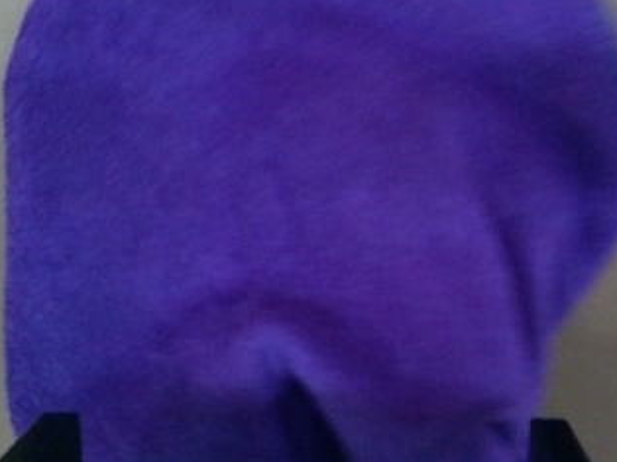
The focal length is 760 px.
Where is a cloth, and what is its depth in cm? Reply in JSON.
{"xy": [319, 195], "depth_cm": 17.4}
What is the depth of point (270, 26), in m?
0.17
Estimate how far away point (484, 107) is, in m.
0.17
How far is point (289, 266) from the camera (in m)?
0.17
